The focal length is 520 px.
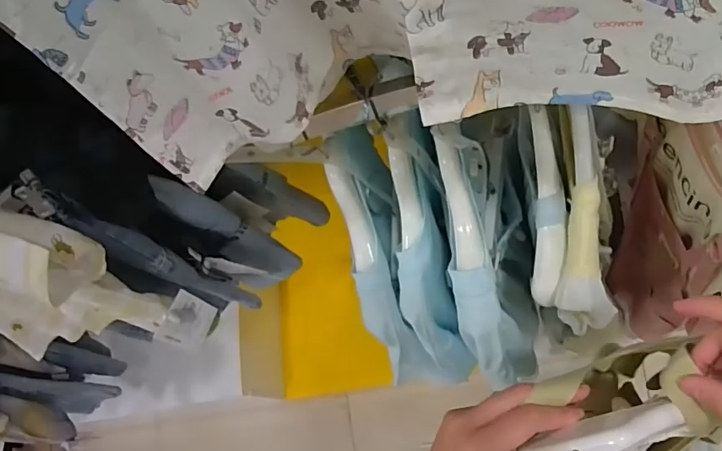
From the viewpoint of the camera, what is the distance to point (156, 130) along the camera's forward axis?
23.7cm

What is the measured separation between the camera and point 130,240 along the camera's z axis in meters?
0.533

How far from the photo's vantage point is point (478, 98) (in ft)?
0.814

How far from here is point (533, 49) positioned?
21.8 cm

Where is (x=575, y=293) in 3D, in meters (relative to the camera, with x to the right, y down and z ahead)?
(0.193, 0.060, 0.437)

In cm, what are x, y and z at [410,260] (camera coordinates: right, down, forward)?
(5.0, 3.5, 52.1)

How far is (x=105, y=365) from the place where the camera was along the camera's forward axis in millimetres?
1040

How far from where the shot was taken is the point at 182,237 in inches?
24.99

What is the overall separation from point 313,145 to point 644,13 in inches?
13.70

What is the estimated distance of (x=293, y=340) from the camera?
1417 mm

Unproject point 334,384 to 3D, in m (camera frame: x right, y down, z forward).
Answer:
(-0.085, 0.426, 1.401)

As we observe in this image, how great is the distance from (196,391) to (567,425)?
1.220m

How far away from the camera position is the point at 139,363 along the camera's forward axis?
1.316 meters

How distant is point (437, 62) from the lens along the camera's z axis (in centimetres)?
22.8
